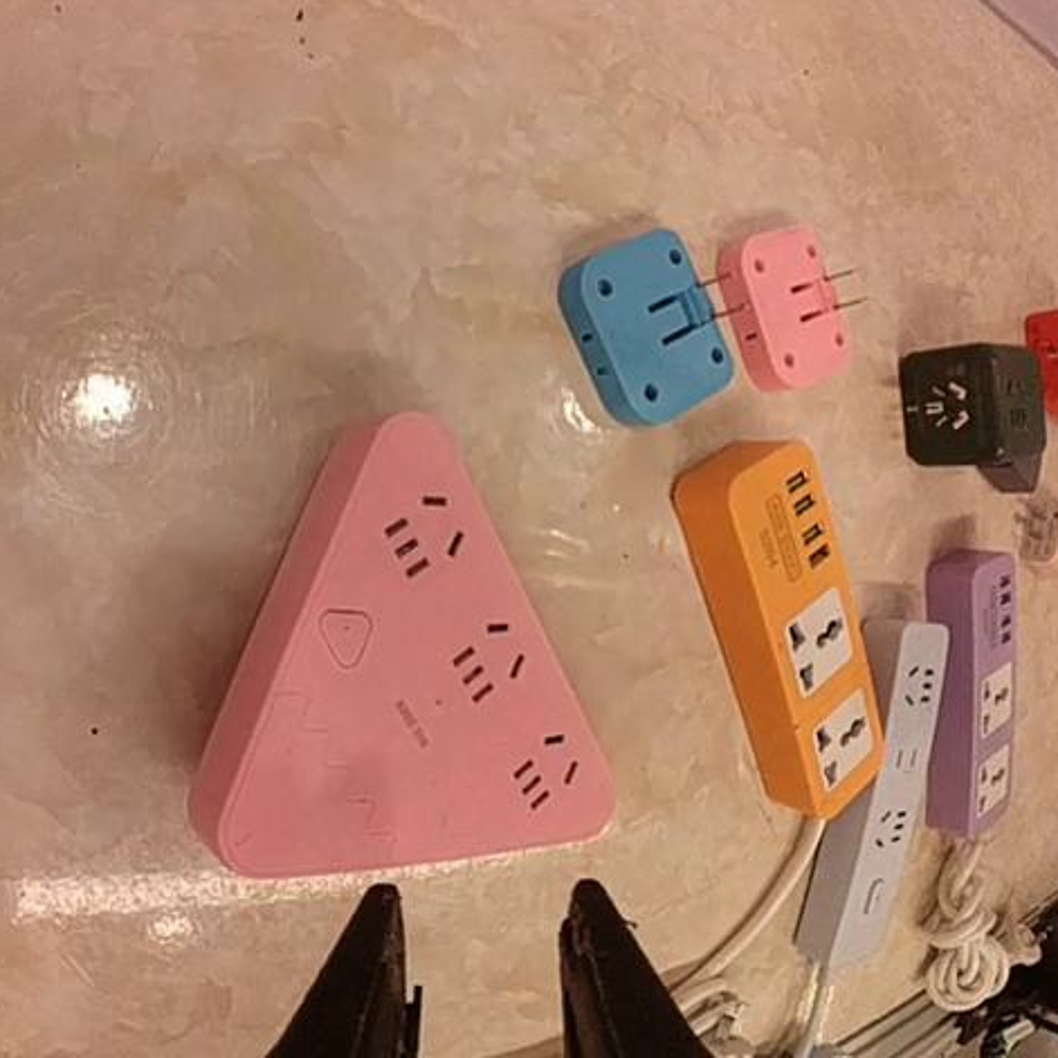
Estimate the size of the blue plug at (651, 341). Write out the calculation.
Physical span: about 6.3 cm
Endpoints: (610, 250), (684, 412)
Span in the image = sqrt((684 - 610)^2 + (412 - 250)^2) = 178 px
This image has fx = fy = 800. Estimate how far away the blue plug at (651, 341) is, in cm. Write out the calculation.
Depth = focal length * physical span / span in the image = 800 * 6.3 / 178 = 28.3 cm
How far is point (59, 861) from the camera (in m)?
0.207
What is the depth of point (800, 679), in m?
0.284
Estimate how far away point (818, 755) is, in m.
0.292
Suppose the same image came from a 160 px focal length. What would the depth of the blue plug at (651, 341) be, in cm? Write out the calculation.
Depth = focal length * physical span / span in the image = 160 * 6.3 / 178 = 5.7 cm
